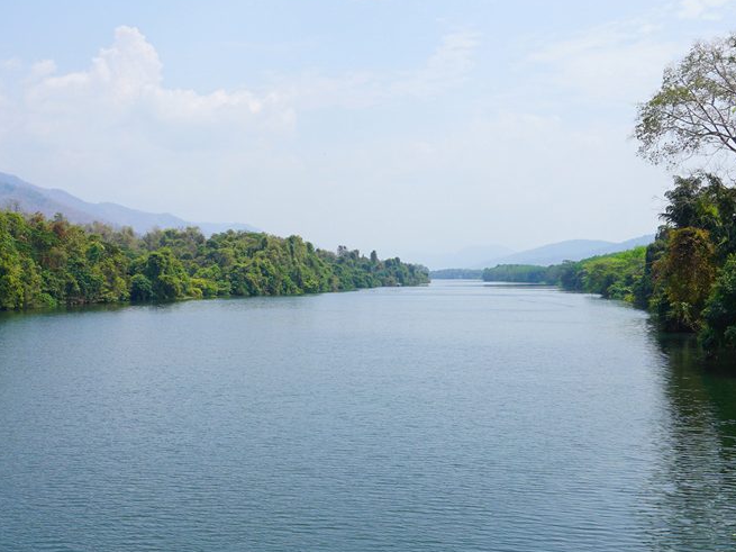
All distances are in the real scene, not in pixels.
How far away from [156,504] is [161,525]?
5.29ft

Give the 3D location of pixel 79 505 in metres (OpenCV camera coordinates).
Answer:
(-7.19, 5.70, 19.77)

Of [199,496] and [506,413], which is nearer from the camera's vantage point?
[199,496]

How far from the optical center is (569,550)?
17.3 metres

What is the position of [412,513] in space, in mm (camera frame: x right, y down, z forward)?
(1069, 5733, 19565)

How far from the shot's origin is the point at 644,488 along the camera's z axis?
21.8 metres

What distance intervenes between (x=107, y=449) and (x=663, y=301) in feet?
181

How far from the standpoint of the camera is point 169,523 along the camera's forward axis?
18.6m

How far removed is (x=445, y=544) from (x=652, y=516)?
5490 millimetres

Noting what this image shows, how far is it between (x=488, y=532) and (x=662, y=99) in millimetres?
36076

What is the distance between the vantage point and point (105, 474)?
73.8 feet

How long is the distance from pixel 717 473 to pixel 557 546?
8124 mm

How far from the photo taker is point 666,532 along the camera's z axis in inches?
725

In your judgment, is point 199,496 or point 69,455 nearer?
point 199,496

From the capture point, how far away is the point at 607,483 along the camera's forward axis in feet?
72.7

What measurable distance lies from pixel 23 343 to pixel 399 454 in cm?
4121

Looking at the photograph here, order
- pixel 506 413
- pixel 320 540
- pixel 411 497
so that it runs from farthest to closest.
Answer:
1. pixel 506 413
2. pixel 411 497
3. pixel 320 540

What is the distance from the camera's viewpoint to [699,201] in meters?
59.0

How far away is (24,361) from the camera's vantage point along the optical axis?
4674 cm

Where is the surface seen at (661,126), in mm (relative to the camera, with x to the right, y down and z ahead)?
(17198, -8801, 47860)

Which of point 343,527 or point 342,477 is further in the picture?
point 342,477

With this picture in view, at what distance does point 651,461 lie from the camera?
2448 cm

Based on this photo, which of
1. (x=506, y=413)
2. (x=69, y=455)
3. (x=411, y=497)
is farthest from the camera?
(x=506, y=413)
